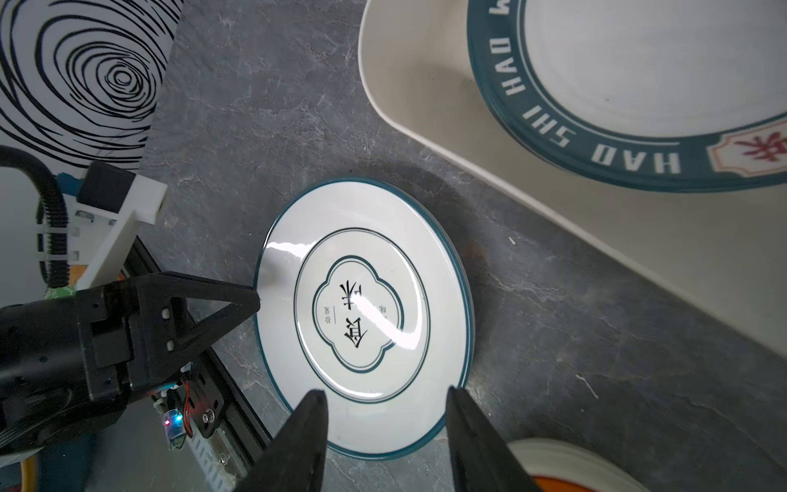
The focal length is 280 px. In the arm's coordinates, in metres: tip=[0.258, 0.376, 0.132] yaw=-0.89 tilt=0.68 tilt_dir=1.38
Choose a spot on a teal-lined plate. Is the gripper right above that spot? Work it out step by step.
Teal-lined plate: pixel (365, 316)
Spot straight below the gripper: (448, 332)
Error right in the picture ≈ -0.073 m
Error up in the picture ≈ 0.000 m
Picture right, in the arm's axes = (cos(yaw), sin(yaw)) = (cos(-0.89), sin(-0.89)) = (0.629, -0.777)
Picture up, in the arm's axes = (-sin(yaw), cos(yaw)) = (0.777, 0.629)
Move = error right · picture right + error up · picture up = -0.073 · (0.629, -0.777) + 0.000 · (0.777, 0.629) = (-0.046, 0.057) m
Target = tip + move = (0.258, 0.376) + (-0.046, 0.057) = (0.212, 0.433) m
Distance to move = √((-0.046)² + 0.057²) = 0.073 m
Lined up (within 0.02 m)? 0.073 ≥ 0.02, so no
